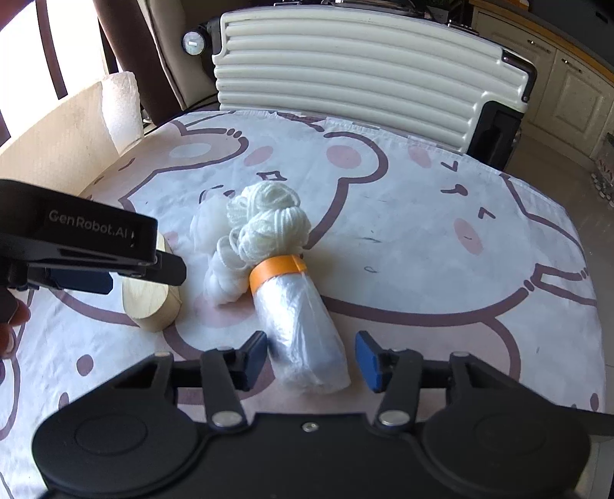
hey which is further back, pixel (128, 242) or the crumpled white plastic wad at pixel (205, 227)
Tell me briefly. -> The more distant is the crumpled white plastic wad at pixel (205, 227).
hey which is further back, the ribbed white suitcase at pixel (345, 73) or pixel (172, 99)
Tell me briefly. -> The more distant is pixel (172, 99).
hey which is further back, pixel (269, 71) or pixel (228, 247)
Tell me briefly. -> The more distant is pixel (269, 71).
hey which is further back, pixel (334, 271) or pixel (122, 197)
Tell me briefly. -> The more distant is pixel (122, 197).
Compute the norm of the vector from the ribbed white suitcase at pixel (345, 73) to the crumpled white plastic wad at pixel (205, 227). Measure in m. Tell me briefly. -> 0.294 meters
